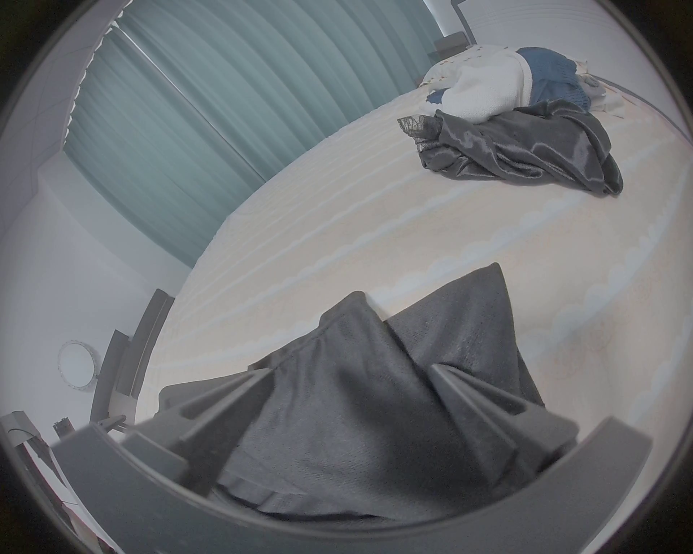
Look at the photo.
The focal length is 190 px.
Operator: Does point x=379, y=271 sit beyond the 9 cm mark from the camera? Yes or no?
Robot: Yes
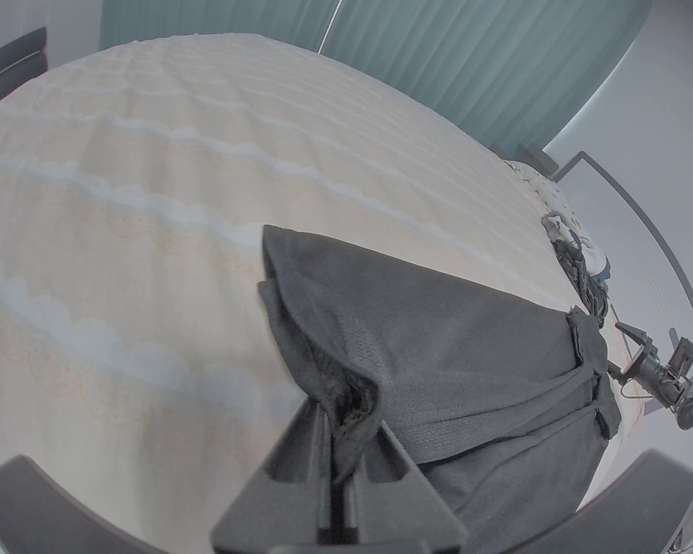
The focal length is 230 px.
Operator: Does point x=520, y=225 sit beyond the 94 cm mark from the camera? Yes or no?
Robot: No
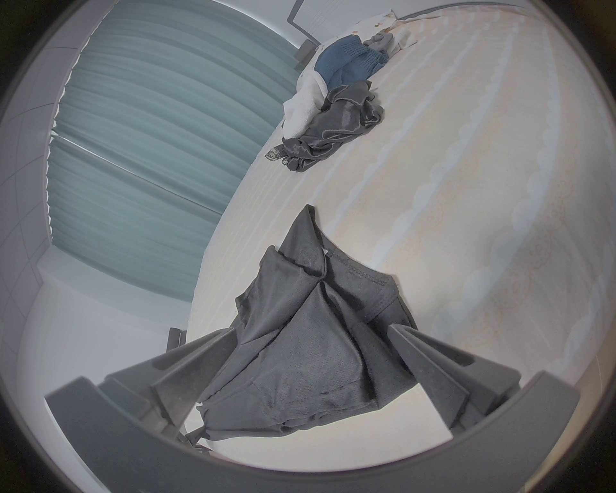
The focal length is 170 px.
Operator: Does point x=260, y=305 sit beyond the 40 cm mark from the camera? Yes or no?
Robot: No
